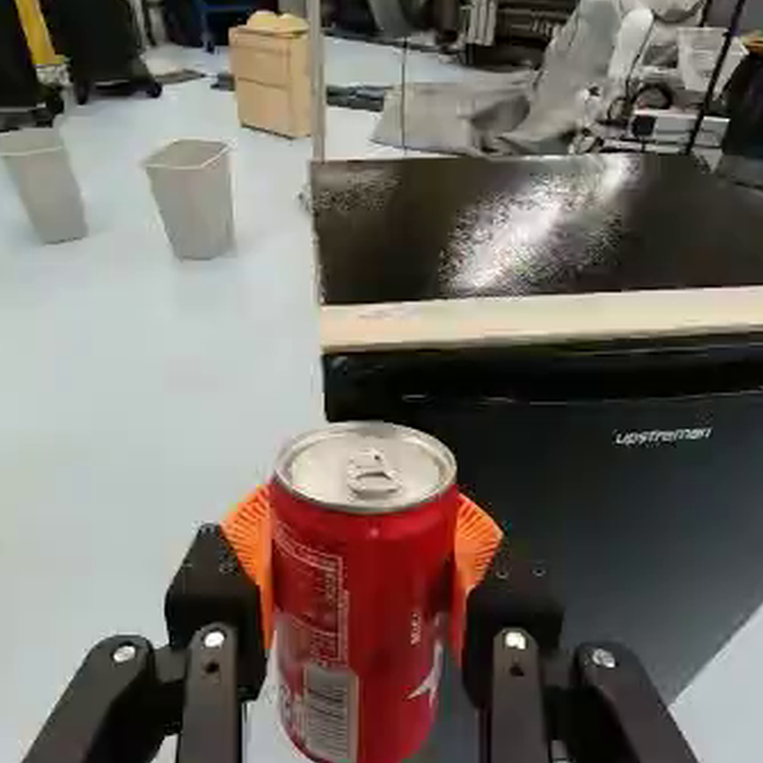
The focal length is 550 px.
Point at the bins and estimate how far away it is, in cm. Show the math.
Position in the image: (193, 199)
Endpoints: (186, 139), (192, 258)
Size in pixels = sqrt((192 - 186)^2 + (258 - 139)^2) = 119 px
True size ≈ 43.7 cm
Depth = focal length * true size / size in pixels = 550 * 43.7 / 119 = 202.0 cm
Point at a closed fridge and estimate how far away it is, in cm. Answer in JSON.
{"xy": [645, 508], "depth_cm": 44.5}
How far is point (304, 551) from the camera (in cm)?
14.1
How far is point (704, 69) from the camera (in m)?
2.081
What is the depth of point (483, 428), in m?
0.376
